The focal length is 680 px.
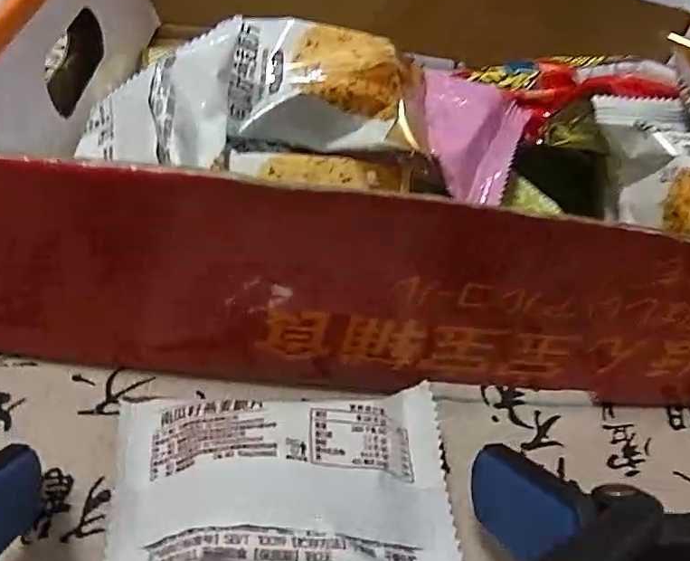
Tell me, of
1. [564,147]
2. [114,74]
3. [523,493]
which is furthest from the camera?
[114,74]

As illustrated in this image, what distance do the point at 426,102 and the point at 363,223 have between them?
101 mm

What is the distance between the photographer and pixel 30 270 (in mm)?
147

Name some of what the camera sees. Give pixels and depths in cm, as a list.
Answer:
- white snack packet (278, 500): 13.8 cm

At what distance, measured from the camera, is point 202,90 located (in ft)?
0.575

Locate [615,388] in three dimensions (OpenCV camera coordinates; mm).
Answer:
(83, 32, 192)

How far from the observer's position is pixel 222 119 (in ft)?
0.576

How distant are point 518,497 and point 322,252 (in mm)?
65

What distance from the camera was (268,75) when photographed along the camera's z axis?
0.202 metres

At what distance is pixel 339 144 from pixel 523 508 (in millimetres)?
120

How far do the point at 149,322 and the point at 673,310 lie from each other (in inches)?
5.37

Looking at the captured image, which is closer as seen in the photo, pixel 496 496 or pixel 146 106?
pixel 496 496

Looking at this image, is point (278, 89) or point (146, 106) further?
point (278, 89)

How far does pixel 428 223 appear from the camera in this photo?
14.1cm

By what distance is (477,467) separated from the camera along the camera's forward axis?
14.4cm

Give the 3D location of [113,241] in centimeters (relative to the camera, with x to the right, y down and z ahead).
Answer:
(-5.0, -0.9, 14.2)

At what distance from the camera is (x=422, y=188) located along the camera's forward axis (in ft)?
0.661

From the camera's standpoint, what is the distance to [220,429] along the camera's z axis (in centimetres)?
15.2
